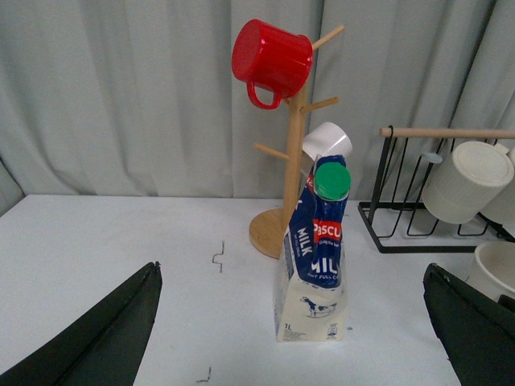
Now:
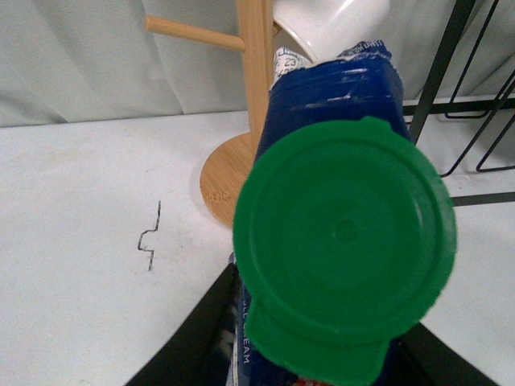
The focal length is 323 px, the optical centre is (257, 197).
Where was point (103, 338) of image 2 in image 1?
[196, 300]
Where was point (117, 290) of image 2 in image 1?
[202, 280]
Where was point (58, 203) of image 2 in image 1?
[159, 237]
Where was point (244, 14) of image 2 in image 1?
[290, 146]
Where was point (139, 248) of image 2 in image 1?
[213, 261]
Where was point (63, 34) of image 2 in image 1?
[187, 146]
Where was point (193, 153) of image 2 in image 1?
[241, 218]
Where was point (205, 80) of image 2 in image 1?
[254, 177]
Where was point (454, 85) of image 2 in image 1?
[394, 191]
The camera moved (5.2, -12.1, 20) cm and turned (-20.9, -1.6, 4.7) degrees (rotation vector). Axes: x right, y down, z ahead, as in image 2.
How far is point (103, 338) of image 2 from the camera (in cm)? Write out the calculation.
Same point in image 1: (196, 300)
Lens distortion: small
Without the rotation = (196, 300) rotated by (20.9, 1.6, -4.7) degrees = (212, 183)
Parallax in y = 183 − 338 = -155 px
Pixels from centre = 183 − 197 = -14 px
Depth = (focal length × move down − pixels from centre × move ahead) / parallax = (323 × (-12.1) − (-14) × 20) / (-155) = (-3908.3 − (-280)) / (-155) = -3628.3 / (-155) = 23.4 cm
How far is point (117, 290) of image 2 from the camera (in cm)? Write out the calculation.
Same point in image 1: (202, 280)
Lens distortion: small
Without the rotation = (202, 280) rotated by (20.9, 1.6, -4.7) degrees = (215, 164)
Parallax in y = 164 − 290 = -126 px
Pixels from centre = 164 − 197 = -33 px
Depth = (focal length × move down − pixels from centre × move ahead) / parallax = (323 × (-12.1) − (-33) × 20) / (-126) = (-3908.3 − (-660)) / (-126) = -3248.3 / (-126) = 25.8 cm
